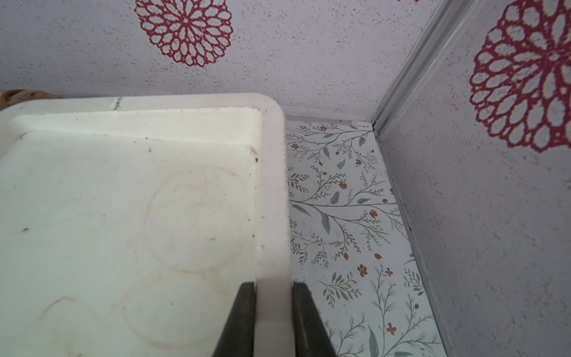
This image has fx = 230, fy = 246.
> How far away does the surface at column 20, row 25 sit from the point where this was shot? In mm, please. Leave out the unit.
387
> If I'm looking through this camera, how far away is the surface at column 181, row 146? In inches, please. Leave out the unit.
6.2
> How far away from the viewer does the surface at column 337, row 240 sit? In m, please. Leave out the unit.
0.415
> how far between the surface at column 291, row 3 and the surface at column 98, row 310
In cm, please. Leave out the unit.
45.9
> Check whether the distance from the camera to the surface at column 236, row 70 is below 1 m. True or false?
true
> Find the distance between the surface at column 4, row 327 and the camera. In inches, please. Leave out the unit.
4.2
